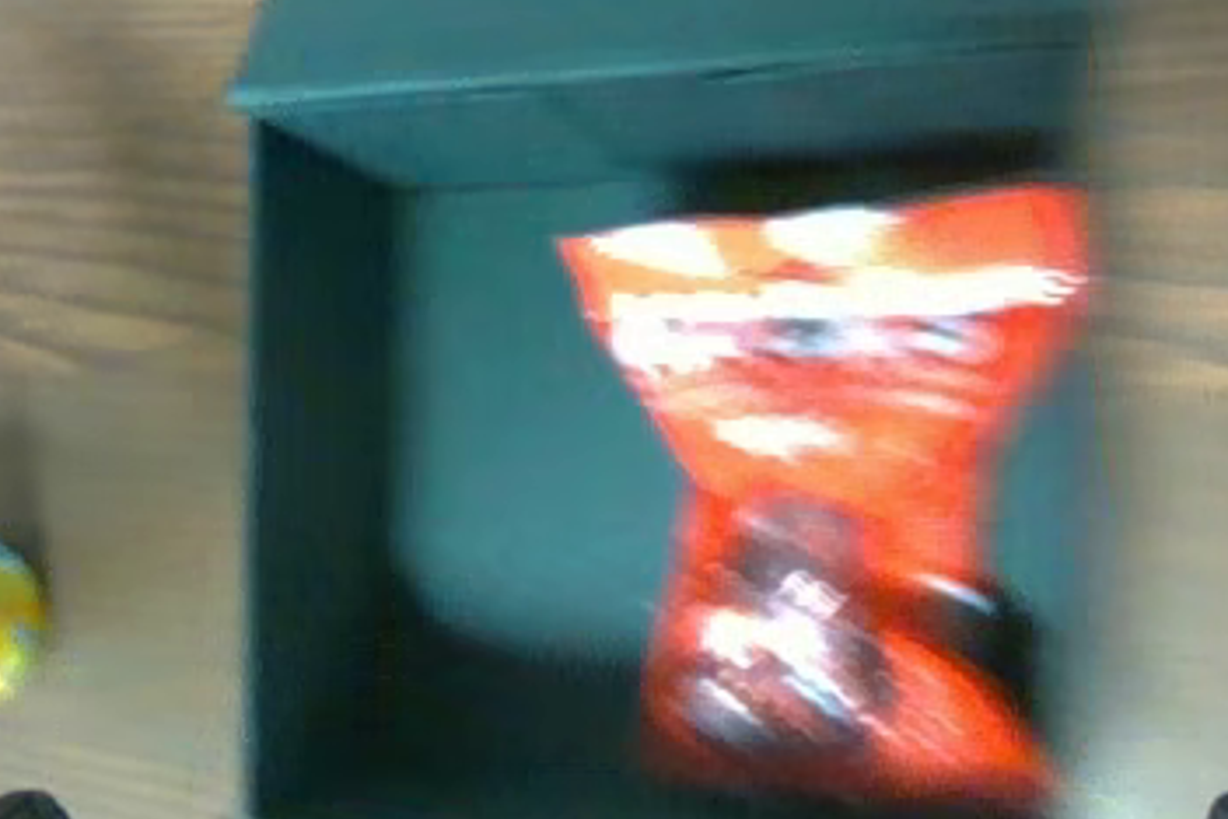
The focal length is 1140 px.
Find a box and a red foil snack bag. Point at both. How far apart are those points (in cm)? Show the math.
Box: pixel (596, 36), depth ≈ 25.5 cm
Red foil snack bag: pixel (837, 337), depth ≈ 26.5 cm
Gap in the image plane ≈ 8.7 cm
Depth gap = 26.5 - 25.5 = 1.0 cm
Distance = √(gap in the image plane² + depth gap²) = √(8.7² + 1.0²) = 8.8 cm
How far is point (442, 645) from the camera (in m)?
0.345
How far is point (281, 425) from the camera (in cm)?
29.8
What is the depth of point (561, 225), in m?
0.334
